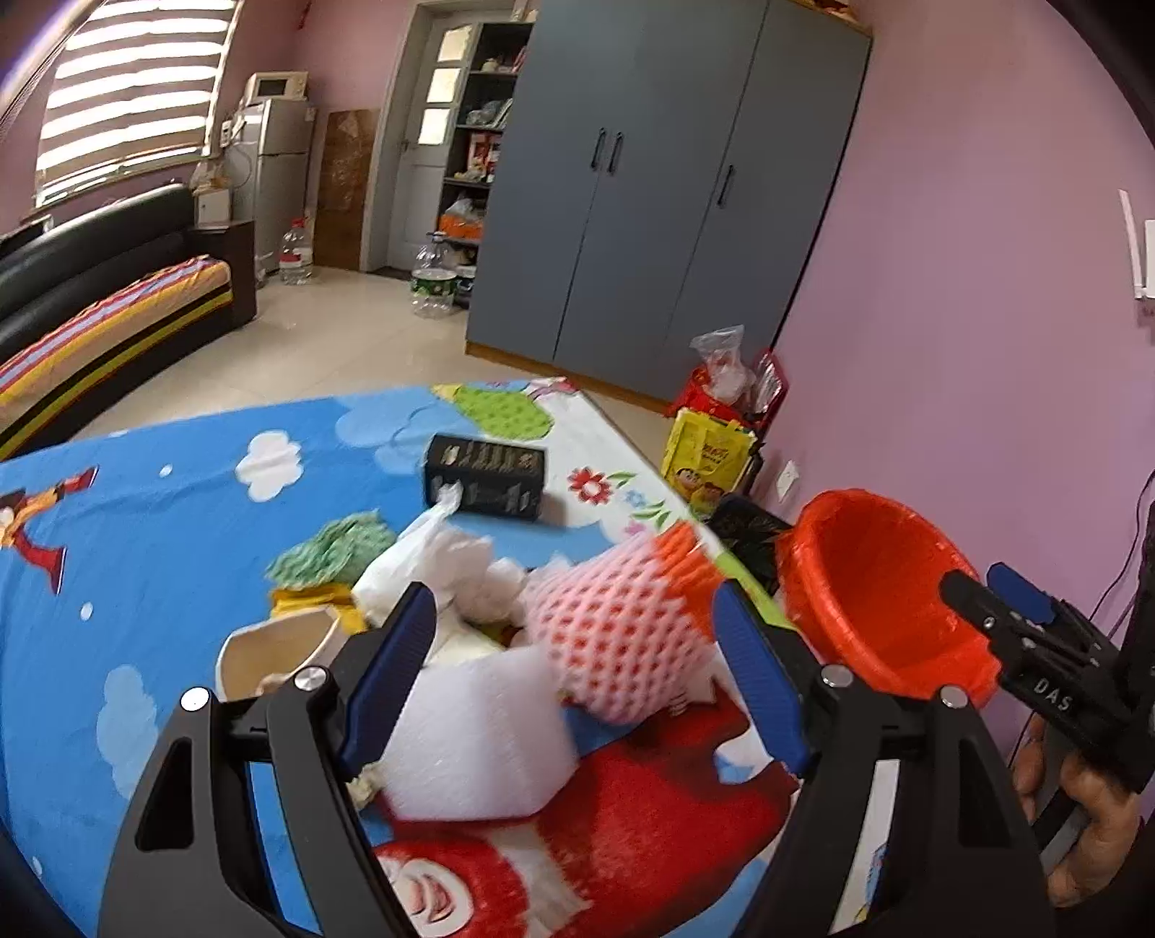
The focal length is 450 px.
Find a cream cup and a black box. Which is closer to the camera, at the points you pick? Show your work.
Cream cup: pixel (278, 653), depth ≈ 12.8 cm
Black box: pixel (485, 476), depth ≈ 29.2 cm
Depths: 12.8 < 29.2
Answer: cream cup
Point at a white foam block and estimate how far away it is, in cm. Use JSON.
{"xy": [480, 743], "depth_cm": 12.2}
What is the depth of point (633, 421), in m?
1.71
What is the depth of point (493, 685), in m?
0.13
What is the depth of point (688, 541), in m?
0.19
